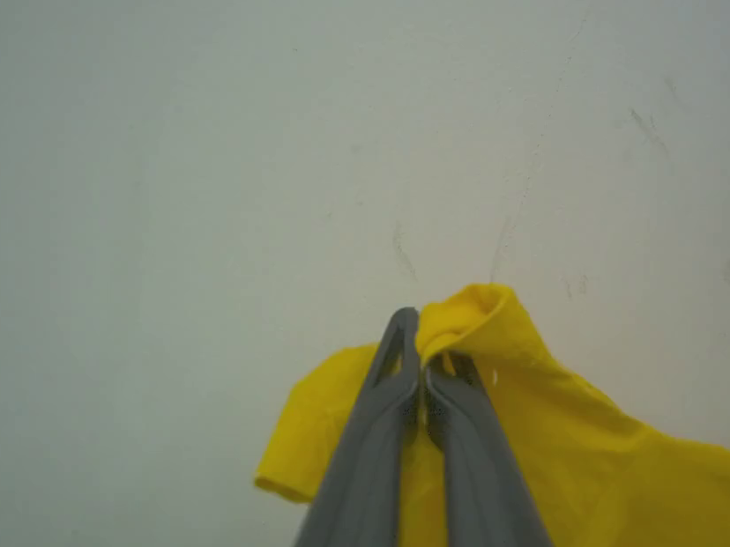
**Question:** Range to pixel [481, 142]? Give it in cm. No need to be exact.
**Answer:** Estimated at 21 cm.

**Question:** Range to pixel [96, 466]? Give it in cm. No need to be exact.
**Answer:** Estimated at 25 cm.

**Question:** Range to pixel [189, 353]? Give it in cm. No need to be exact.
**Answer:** Estimated at 24 cm.

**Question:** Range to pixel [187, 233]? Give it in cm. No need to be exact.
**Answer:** Estimated at 22 cm.

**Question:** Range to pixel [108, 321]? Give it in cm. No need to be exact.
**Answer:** Estimated at 23 cm.

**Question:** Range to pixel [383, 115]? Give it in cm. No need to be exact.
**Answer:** Estimated at 21 cm.

